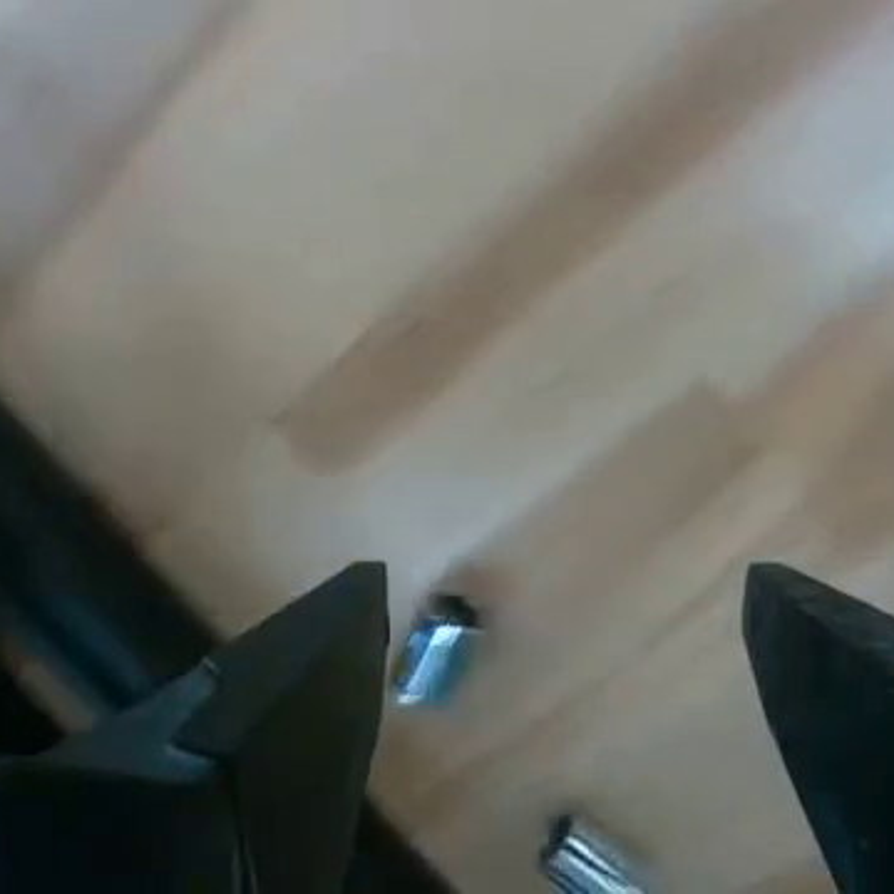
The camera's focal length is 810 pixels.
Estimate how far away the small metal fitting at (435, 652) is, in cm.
16.5
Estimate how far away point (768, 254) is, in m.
0.13
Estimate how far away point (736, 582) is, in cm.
14.4
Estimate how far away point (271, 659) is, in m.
0.07
